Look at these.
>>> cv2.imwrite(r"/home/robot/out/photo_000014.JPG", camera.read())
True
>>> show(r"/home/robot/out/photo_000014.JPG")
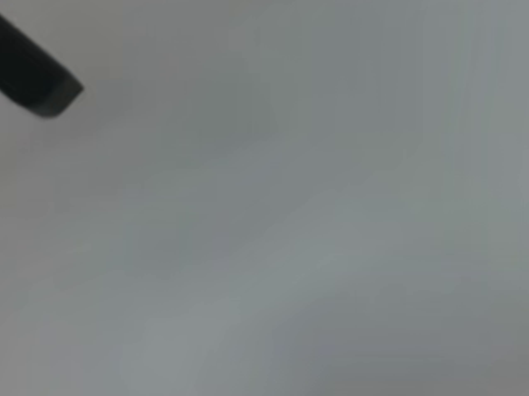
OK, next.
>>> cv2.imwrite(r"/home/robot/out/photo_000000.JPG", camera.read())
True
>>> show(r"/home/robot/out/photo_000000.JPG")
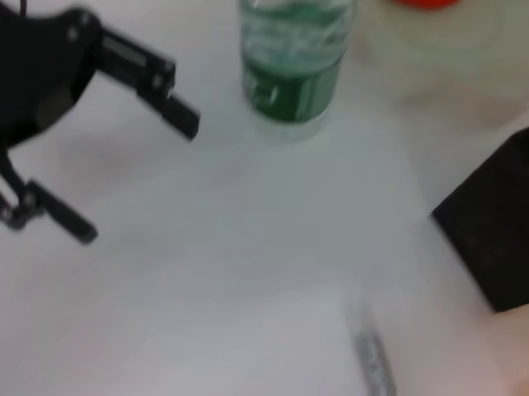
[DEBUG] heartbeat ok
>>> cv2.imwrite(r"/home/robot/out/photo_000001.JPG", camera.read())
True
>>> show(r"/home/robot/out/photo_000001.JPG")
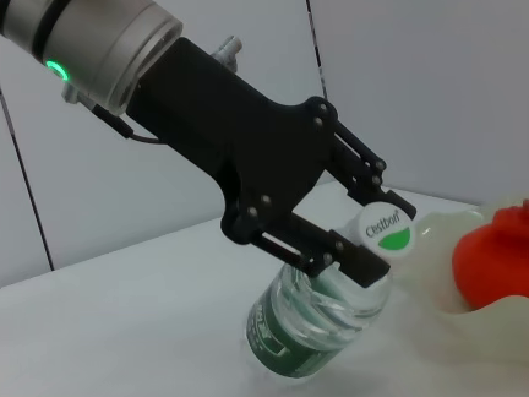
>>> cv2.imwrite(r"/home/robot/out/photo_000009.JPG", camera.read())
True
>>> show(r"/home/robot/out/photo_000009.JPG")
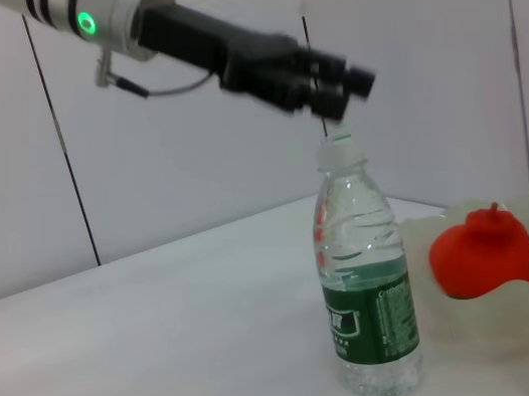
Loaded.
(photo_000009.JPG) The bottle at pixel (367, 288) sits 15.6 in from the camera.
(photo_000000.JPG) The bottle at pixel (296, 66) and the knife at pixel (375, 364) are 6.6 in apart.
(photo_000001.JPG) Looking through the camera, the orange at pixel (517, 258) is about 20.3 in away.
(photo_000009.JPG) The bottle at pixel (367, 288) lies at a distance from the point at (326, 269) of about 1.2 in.
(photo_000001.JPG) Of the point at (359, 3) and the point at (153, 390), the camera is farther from the point at (359, 3).
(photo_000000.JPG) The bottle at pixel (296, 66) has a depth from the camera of 10.1 in.
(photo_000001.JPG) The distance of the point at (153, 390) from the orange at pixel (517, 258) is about 10.7 in.
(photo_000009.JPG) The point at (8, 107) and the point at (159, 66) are 8.3 in apart.
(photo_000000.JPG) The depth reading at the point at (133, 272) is 12.0 in.
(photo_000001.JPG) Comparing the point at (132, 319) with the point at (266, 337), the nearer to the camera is the point at (266, 337).
